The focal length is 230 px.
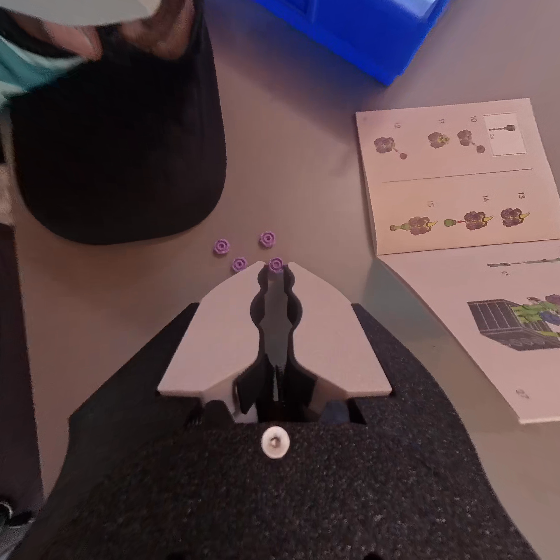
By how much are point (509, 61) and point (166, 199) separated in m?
0.256

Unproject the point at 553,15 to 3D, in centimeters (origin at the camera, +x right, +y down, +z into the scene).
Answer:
(19.8, -19.2, 17.0)

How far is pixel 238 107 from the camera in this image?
0.164 metres

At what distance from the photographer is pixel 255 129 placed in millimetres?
162

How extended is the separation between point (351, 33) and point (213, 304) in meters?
0.173

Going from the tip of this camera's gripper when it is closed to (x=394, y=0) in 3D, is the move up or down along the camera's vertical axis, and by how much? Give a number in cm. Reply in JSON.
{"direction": "up", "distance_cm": 12.7}

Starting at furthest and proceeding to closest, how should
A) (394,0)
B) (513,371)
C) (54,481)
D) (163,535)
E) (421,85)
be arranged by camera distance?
(421,85), (54,481), (394,0), (513,371), (163,535)

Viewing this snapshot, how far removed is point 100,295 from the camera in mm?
150

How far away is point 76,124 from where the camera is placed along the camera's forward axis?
14.4 cm

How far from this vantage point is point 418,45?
12.2cm

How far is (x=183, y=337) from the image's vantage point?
8.0cm

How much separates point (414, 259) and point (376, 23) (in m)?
0.128

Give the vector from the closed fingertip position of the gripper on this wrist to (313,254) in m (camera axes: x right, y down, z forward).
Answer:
(0.023, -0.009, 0.008)

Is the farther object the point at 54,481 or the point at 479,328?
the point at 54,481

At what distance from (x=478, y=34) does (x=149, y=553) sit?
30.4 centimetres

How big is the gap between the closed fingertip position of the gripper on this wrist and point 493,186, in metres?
0.151

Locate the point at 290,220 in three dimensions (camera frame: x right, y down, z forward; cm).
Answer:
(0.7, -3.9, 15.5)

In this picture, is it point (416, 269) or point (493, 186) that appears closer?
point (416, 269)

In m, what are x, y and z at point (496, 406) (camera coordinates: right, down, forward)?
(0.129, 0.075, 0.140)

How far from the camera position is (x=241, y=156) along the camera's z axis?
160 millimetres

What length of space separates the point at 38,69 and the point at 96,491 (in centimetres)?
21.6

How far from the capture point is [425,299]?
0.344 ft

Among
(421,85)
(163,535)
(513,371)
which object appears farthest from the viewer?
(421,85)

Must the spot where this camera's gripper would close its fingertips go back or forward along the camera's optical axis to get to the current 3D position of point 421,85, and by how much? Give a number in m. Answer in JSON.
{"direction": "forward", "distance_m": 0.020}

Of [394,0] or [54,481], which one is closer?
[394,0]

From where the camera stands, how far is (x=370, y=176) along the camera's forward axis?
0.155 metres

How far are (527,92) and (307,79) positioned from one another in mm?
154
